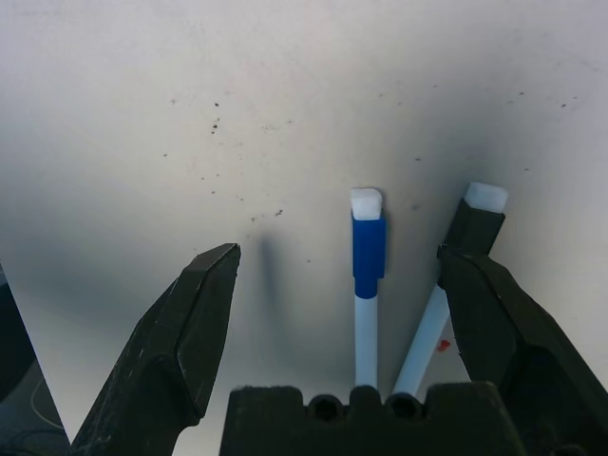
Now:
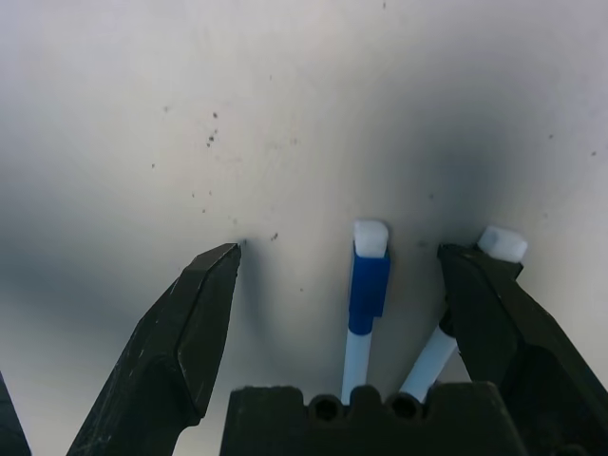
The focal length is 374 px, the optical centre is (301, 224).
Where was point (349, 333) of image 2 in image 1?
[356, 298]
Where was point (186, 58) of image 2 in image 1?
[187, 55]
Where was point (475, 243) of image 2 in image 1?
[461, 198]
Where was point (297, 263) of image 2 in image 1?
[302, 235]
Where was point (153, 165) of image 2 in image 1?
[164, 155]
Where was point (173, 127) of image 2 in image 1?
[180, 119]
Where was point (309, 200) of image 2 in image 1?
[307, 174]
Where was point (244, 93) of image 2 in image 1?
[241, 81]
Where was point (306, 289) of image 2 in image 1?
[312, 259]
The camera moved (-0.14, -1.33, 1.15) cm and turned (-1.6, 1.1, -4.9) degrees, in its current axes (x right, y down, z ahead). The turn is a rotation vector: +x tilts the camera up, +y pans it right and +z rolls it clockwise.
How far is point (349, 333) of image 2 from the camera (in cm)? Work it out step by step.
Match in image 1: (356, 298)
Lens distortion: small
Without the rotation = (356, 298) rotated by (1.6, -1.1, 4.9) degrees = (342, 291)
Shift in y = 291 − 333 = -42 px
Pixels from centre = 291 − 224 = 67 px
Depth = (focal length × move down − pixels from centre × move ahead) ÷ shift = (374 × (-1.33) − 67 × 1.15) ÷ (-42) = (-497.42 − 77.05) ÷ (-42) = -574.47 ÷ (-42) = 13.7 cm
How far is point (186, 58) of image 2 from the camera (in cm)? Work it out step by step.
Match in image 1: (187, 55)
Lens distortion: small
Without the rotation = (187, 55) rotated by (1.6, -1.1, 4.9) degrees = (193, 32)
Shift in y = 32 − 58 = -26 px
Pixels from centre = 32 − 224 = -192 px
Depth = (focal length × move down − pixels from centre × move ahead) ÷ shift = (374 × (-1.33) − (-192) × 1.15) ÷ (-26) = (-497.42 − (-220.8)) ÷ (-26) = -276.62 ÷ (-26) = 10.6 cm
